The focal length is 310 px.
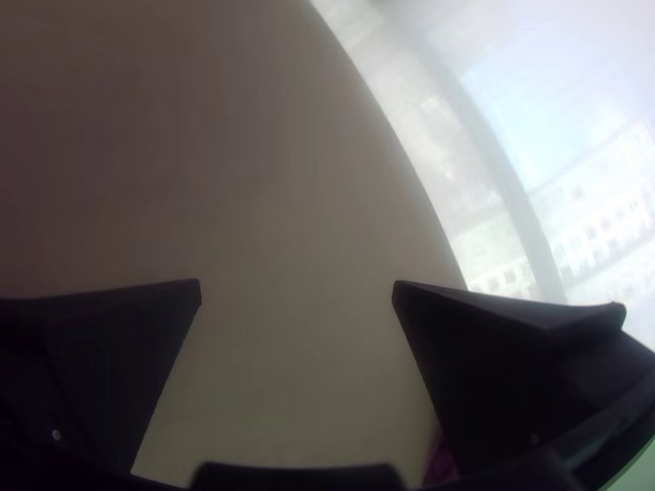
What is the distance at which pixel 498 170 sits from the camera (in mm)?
634

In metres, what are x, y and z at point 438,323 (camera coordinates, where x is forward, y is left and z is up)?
(0.081, -0.031, -0.022)

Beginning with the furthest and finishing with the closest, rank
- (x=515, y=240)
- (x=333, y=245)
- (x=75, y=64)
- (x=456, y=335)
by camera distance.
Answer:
1. (x=515, y=240)
2. (x=333, y=245)
3. (x=75, y=64)
4. (x=456, y=335)

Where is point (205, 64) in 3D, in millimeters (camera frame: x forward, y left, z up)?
(197, 93, 138)

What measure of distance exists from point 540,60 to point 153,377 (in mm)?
835

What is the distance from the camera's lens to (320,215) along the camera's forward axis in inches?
8.39

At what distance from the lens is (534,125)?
21.94 inches

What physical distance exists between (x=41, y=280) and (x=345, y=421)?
0.578ft

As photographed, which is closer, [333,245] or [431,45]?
[333,245]

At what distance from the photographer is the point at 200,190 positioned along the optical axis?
6.23 inches

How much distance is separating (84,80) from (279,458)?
226mm

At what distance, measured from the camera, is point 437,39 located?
2.168 feet

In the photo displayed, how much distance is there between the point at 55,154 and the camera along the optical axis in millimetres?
99

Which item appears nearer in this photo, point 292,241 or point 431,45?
point 292,241

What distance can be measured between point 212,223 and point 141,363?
0.336ft

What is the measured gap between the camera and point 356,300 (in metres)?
0.209

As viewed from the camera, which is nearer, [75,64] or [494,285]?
[75,64]

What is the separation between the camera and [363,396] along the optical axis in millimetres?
191

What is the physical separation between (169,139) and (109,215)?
0.202 ft

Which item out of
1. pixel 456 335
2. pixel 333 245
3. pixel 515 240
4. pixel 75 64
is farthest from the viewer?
pixel 515 240

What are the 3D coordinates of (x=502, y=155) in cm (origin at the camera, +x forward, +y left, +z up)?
(62.0, -41.1, 19.5)

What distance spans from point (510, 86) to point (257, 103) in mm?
655

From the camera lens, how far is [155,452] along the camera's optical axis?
0.092 m
